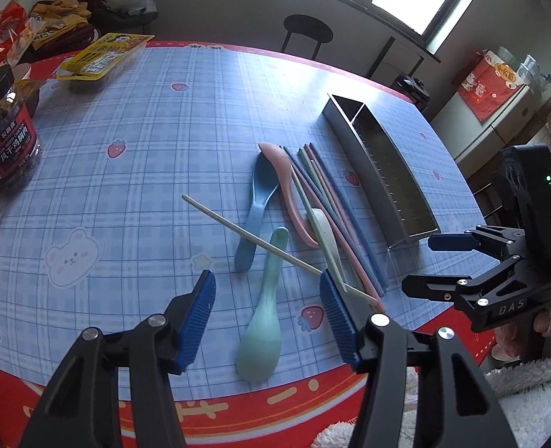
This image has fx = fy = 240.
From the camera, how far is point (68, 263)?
about 15.9 centimeters

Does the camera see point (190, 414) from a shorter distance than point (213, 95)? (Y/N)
Y

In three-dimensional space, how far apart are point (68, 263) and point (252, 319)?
about 18.8 centimeters

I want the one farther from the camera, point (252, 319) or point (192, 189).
point (192, 189)

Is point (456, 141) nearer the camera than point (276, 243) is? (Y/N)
N

